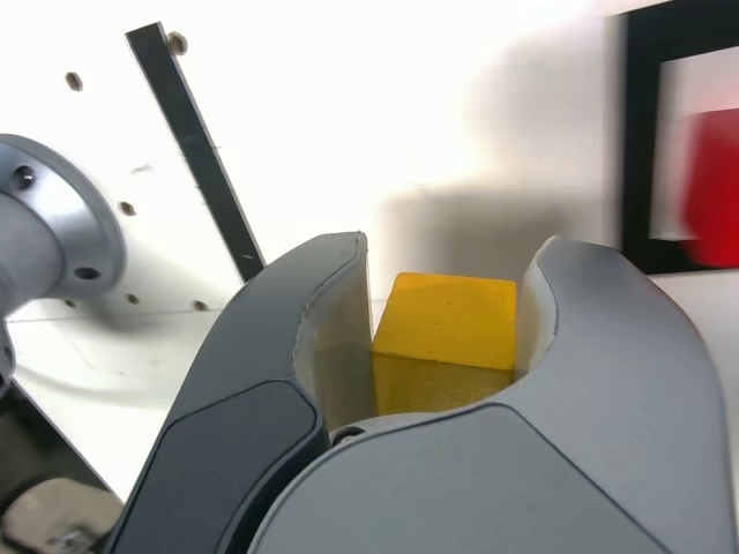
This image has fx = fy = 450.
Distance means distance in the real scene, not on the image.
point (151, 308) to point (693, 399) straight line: 298 mm
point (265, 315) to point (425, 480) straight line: 47 mm
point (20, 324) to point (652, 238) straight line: 422 mm
